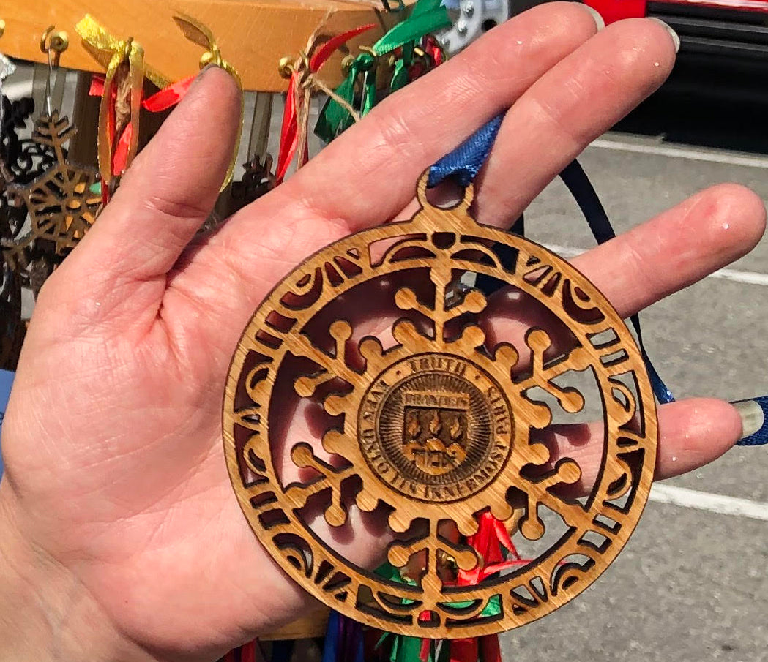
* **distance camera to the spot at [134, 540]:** 290 mm.
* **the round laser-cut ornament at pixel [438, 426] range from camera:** 277 mm.
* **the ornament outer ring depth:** 281 mm.
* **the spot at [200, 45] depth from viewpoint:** 299 mm.
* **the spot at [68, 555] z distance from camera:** 292 mm.
